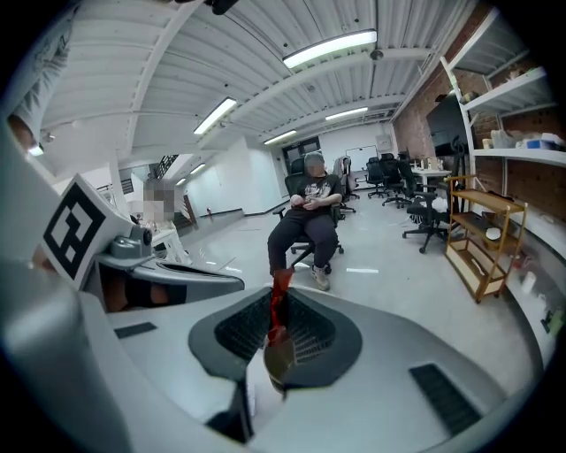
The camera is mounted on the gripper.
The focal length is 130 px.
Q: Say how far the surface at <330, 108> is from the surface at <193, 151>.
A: Somewhere around 14.1 feet.
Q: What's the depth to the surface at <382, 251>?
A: 4.2 feet.
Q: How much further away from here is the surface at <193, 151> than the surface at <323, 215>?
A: The surface at <193, 151> sits 7.1 feet further back.
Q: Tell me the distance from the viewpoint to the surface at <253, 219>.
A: That's 14.2 feet.
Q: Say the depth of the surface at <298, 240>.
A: Its depth is about 4.0 feet.
